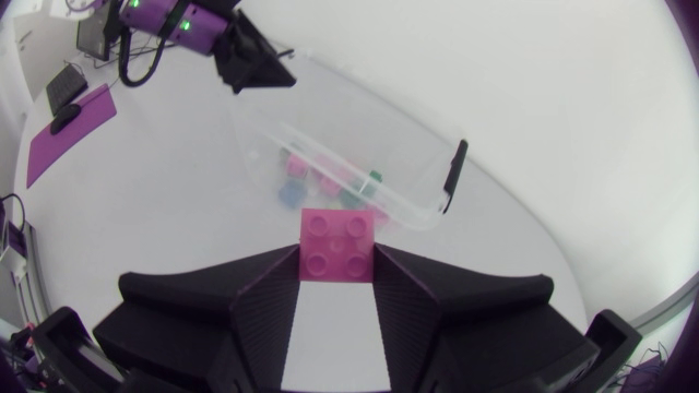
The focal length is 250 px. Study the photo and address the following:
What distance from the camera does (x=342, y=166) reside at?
0.211 metres

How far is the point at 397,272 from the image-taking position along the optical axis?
68mm

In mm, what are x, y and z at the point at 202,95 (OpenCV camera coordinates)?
(-324, -210, 498)

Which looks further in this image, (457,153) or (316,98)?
(316,98)

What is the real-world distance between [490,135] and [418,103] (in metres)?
0.198

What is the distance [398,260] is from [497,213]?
0.522 metres

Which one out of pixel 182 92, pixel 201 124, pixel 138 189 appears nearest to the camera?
pixel 138 189

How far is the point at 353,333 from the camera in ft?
0.917

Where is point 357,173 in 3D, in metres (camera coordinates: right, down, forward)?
(0.015, -0.009, 0.207)

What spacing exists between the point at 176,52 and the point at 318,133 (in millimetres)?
622

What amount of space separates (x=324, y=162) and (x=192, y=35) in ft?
0.554

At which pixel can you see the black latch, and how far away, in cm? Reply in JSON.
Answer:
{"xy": [452, 174], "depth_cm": 23.2}

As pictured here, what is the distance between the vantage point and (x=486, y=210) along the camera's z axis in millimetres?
467

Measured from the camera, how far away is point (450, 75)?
0.487 meters

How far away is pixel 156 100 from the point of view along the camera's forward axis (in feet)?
1.509

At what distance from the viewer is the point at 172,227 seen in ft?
1.004

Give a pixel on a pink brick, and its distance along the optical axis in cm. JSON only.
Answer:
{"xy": [340, 242], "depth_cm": 10.0}

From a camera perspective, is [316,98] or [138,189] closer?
[138,189]

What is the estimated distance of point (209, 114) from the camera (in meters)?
0.465
